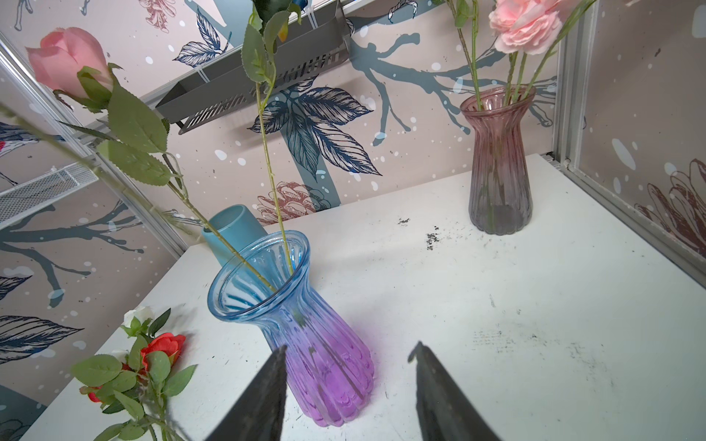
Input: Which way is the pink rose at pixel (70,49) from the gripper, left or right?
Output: left
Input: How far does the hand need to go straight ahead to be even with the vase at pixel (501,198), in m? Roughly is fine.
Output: about 0.32 metres
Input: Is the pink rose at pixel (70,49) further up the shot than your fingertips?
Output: yes
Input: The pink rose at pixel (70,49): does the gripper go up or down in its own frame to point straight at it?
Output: up
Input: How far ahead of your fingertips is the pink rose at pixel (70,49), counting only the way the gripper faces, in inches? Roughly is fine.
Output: about 8 inches
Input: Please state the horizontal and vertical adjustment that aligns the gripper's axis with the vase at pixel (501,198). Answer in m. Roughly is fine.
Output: right 0.26 metres, then down 0.07 metres
